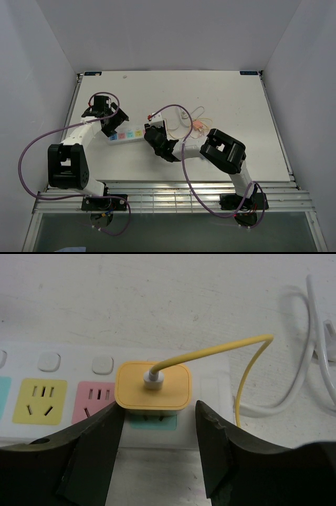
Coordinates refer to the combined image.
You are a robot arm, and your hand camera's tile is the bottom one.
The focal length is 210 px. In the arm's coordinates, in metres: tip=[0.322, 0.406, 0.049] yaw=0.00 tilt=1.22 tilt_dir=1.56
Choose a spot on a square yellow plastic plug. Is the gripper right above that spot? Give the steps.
Square yellow plastic plug: pixel (153, 391)
Spot straight below the gripper: (159, 405)
Offset right in the image ≈ -0.003 m
Offset up in the image ≈ -0.001 m
Image right, in the arm's axes = (cos(yaw), sin(yaw)) = (cos(0.00), sin(0.00)) = (1.000, 0.000)
Image up, in the arm's axes = (-sin(yaw), cos(yaw)) = (0.000, 1.000)
Move = offset right * image right + offset up * image up = -0.003 * (1.000, 0.000) + (-0.001) * (0.000, 1.000) = (-0.003, -0.001) m
New position = tip + move = (0.322, 0.406) + (-0.003, -0.001) = (0.319, 0.405) m
Distance to move = sqrt((-0.003)^2 + (-0.001)^2) = 0.003 m
Lined up (within 0.02 m)? 0.003 < 0.02, so yes
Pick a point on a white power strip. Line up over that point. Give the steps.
White power strip: pixel (74, 356)
Spot straight below the gripper: (159, 405)
Offset right in the image ≈ -0.069 m
Offset up in the image ≈ 0.039 m
Image right, in the arm's axes = (cos(yaw), sin(yaw)) = (cos(0.00), sin(0.00)) = (1.000, 0.000)
Image up, in the arm's axes = (-sin(yaw), cos(yaw)) = (0.000, 1.000)
Move = offset right * image right + offset up * image up = -0.069 * (1.000, 0.000) + 0.039 * (0.000, 1.000) = (-0.069, 0.039) m
New position = tip + move = (0.322, 0.406) + (-0.069, 0.039) = (0.253, 0.445) m
Distance to move = sqrt((-0.069)^2 + 0.039^2) = 0.079 m
Already lined up (within 0.02 m)? 0.079 >= 0.02, so no
